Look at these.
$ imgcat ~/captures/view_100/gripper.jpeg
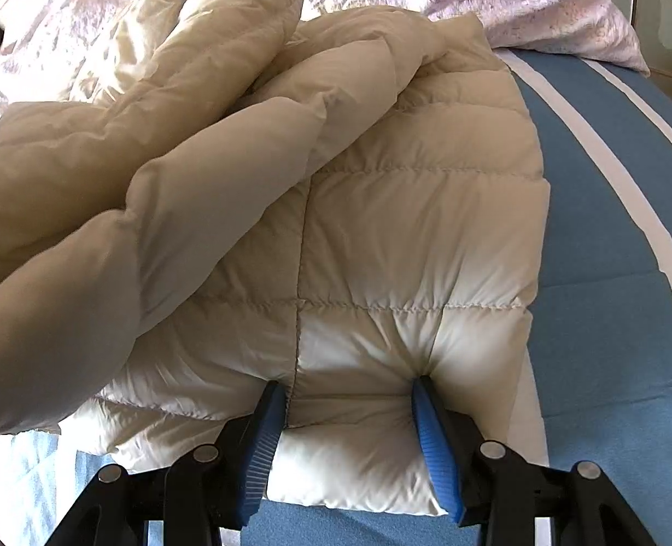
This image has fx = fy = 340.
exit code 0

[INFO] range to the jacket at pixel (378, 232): 4 inches
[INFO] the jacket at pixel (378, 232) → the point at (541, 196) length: 2 inches
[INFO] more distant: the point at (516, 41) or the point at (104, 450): The point at (516, 41)
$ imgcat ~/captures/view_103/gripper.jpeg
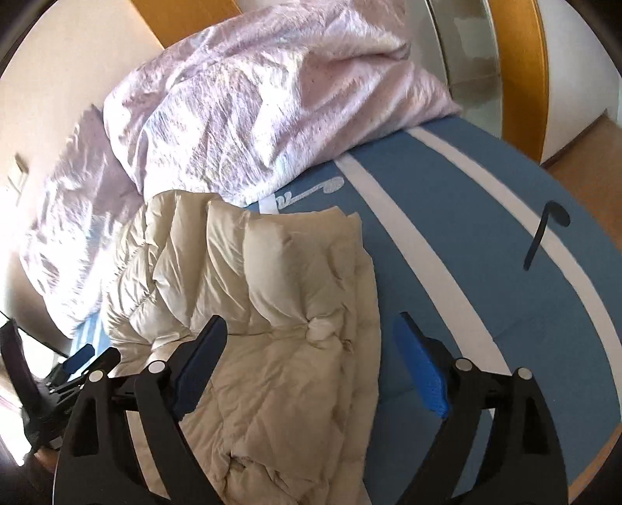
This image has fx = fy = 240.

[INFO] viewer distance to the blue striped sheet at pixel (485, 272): 7 inches
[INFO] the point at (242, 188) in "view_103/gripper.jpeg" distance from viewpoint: 14 inches
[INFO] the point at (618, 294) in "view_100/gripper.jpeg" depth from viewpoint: 5 inches
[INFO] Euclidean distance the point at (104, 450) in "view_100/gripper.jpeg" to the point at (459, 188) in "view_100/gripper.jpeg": 7 inches
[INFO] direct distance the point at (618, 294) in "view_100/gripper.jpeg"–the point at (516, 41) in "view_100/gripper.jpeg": 13 inches
